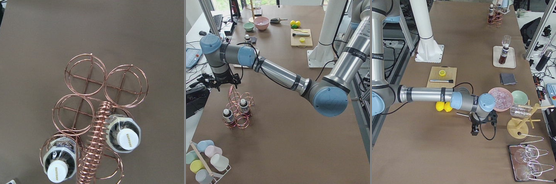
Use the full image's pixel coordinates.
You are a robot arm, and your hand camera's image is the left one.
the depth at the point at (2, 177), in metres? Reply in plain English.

The point at (2, 177) has a depth from the camera of 0.507 metres.

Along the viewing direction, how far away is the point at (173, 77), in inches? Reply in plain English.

The point at (173, 77) has a depth from the camera of 20.1 inches.

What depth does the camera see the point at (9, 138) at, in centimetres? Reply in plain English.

The z-distance from the camera to the point at (9, 138) is 51.1 centimetres.

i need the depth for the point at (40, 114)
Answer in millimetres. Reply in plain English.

From where the picture was taken, the point at (40, 114) is about 513 millimetres away.

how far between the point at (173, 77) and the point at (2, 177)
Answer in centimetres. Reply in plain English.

The estimated distance from the point at (2, 177) to the point at (173, 77) is 51.4 centimetres.

